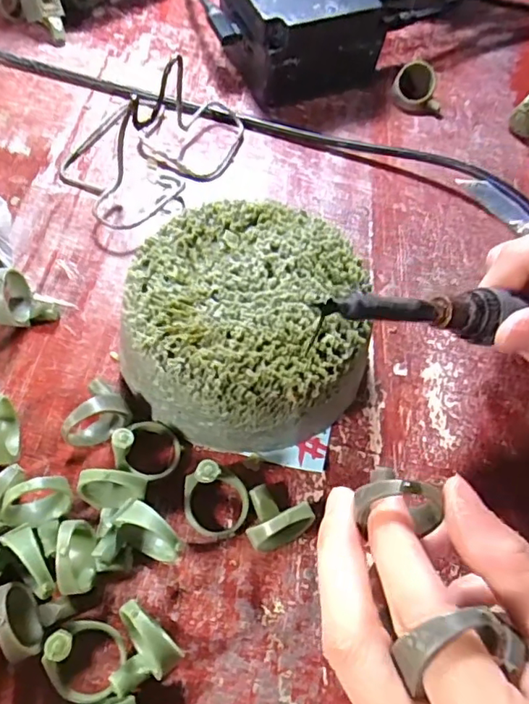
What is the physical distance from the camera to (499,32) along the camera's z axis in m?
0.401

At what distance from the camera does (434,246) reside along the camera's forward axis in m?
0.298

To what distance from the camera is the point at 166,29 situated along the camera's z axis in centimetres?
37.2

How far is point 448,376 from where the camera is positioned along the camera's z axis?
0.259 meters

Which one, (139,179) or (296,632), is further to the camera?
(139,179)

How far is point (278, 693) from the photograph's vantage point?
0.184m

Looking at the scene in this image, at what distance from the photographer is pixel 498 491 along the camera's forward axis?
23.3 centimetres

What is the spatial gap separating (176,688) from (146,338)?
0.128 meters

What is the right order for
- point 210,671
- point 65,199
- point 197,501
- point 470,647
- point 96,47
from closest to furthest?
point 470,647, point 210,671, point 197,501, point 65,199, point 96,47

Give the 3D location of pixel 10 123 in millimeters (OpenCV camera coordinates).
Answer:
(-149, -132, 317)

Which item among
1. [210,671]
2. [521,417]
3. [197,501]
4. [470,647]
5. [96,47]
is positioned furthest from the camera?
[96,47]

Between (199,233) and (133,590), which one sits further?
(199,233)

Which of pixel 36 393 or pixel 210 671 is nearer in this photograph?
pixel 210 671

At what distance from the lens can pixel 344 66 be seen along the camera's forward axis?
1.109 feet

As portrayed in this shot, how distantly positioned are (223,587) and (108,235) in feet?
0.602

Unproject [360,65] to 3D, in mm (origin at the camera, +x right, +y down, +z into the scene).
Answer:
(56, -170, 343)

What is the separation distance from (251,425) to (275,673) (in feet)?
0.299

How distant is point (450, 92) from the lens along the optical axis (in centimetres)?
36.4

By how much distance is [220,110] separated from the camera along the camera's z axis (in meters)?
0.332

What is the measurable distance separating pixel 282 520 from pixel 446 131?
267 millimetres

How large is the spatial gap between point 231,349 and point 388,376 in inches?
3.51

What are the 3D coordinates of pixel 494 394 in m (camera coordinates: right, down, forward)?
(0.105, 0.021, 0.256)

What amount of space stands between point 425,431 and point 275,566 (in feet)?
0.298
